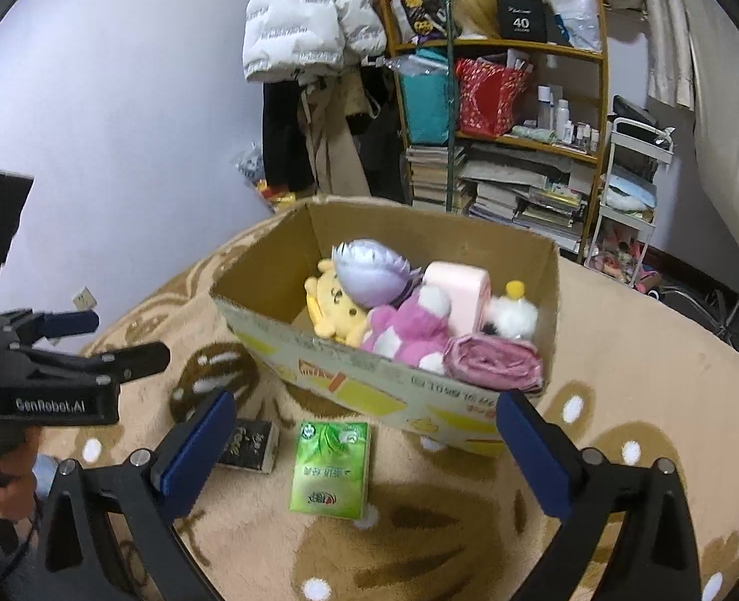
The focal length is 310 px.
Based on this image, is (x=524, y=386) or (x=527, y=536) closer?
(x=524, y=386)

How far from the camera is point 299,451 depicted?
20.6cm

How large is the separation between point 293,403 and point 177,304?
29.6cm

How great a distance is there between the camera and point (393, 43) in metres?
0.749

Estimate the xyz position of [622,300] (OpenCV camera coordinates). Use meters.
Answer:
(0.319, -0.001, 0.293)

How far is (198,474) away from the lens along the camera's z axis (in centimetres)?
7.0

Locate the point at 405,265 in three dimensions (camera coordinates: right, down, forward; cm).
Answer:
(2.7, -2.6, 23.1)

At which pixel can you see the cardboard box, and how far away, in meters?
[382, 385], 0.184 meters

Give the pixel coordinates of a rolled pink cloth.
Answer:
(493, 363)

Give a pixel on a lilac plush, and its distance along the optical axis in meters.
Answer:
[370,272], 0.231 meters

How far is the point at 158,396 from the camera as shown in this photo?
287 millimetres

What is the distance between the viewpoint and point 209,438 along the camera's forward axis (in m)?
0.081

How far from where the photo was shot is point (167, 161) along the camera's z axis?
0.906 metres

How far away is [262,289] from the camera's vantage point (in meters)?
0.280

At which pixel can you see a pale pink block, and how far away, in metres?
(461, 290), 0.235 metres

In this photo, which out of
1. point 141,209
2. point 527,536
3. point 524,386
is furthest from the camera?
point 141,209

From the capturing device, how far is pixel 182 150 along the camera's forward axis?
3.056 ft

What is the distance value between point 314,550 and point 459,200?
41.92 inches

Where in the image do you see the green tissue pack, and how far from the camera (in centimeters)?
(329,470), 19.1 centimeters

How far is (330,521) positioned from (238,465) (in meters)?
0.086

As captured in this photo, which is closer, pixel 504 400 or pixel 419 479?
pixel 504 400

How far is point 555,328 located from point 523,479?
0.127 metres
